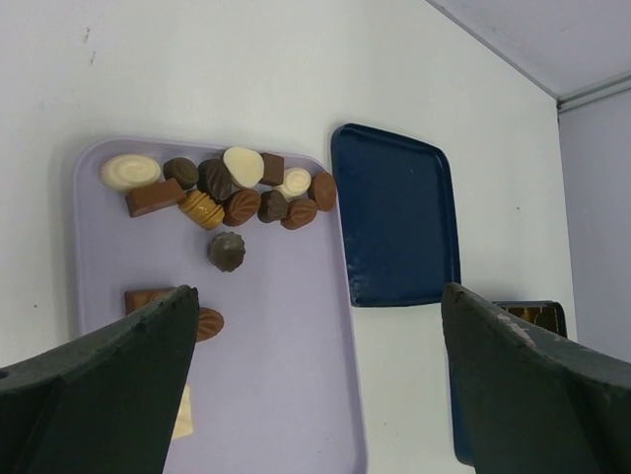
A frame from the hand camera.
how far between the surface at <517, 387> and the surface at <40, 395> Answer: roughly 89 mm
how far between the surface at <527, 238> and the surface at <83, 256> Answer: roughly 606 mm
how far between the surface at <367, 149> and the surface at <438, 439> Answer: roughly 323 mm
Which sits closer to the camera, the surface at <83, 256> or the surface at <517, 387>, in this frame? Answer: the surface at <517, 387>
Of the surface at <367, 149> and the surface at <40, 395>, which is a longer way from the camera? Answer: the surface at <367, 149>
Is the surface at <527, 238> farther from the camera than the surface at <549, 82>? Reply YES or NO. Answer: NO
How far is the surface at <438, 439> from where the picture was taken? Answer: roughly 458 mm
